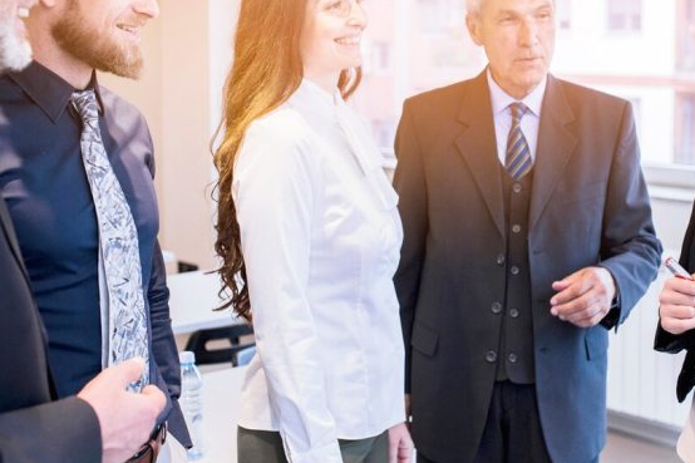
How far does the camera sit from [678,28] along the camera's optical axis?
17.0 ft

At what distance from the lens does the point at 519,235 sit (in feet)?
8.18

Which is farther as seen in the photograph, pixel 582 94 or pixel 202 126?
pixel 202 126

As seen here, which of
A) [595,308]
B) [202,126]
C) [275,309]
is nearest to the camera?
[275,309]

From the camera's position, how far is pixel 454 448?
2520mm

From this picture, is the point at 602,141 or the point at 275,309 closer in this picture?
the point at 275,309

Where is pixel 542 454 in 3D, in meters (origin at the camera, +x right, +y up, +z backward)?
(0.48, -0.54, -2.45)

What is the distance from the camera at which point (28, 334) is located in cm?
129

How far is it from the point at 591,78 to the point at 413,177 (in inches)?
130

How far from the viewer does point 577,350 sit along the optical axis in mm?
2494

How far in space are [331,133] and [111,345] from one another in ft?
2.04

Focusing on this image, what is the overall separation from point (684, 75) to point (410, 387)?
10.5ft

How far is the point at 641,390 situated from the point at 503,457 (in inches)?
104

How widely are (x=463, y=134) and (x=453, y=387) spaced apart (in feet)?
2.12

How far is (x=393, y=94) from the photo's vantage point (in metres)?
6.89

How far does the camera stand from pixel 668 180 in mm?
5186

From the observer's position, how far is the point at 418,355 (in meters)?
2.63

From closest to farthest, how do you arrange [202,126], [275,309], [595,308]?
[275,309]
[595,308]
[202,126]

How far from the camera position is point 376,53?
22.7ft

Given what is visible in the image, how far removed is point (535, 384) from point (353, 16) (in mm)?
1003

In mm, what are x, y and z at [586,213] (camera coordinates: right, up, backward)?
(607, 44, -2522)

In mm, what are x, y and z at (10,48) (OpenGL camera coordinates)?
(-435, 237, -1306)
